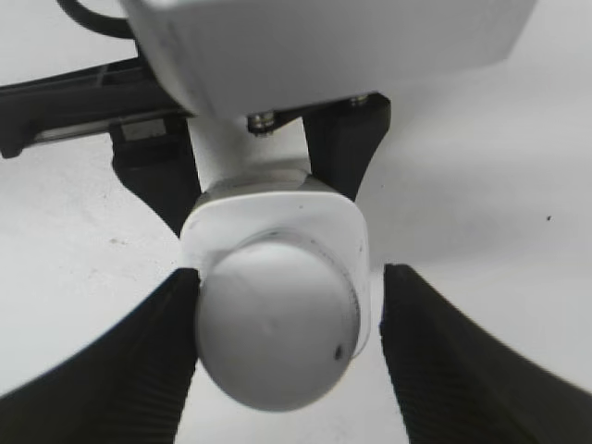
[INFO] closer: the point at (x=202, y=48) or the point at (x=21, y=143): The point at (x=202, y=48)
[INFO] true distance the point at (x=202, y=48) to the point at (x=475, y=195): 19.4 cm
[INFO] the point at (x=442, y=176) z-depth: 22.6 cm
